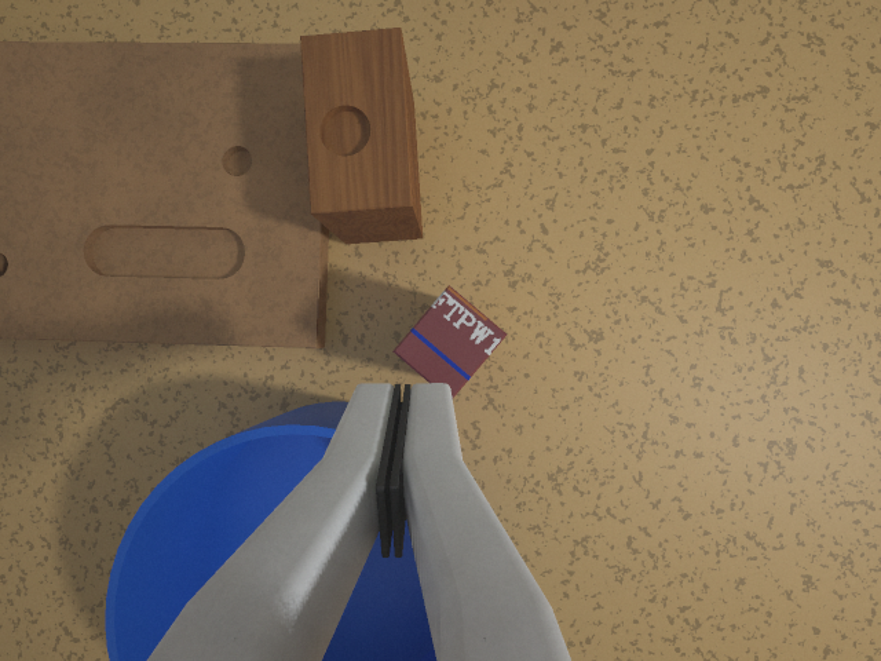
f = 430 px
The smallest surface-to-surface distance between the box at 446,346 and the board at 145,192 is 0.044 meters.
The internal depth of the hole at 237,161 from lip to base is 0.006 meters.
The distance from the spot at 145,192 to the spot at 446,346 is 0.174 meters.
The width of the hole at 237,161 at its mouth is 0.015 meters.
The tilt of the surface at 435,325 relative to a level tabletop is 0 deg.
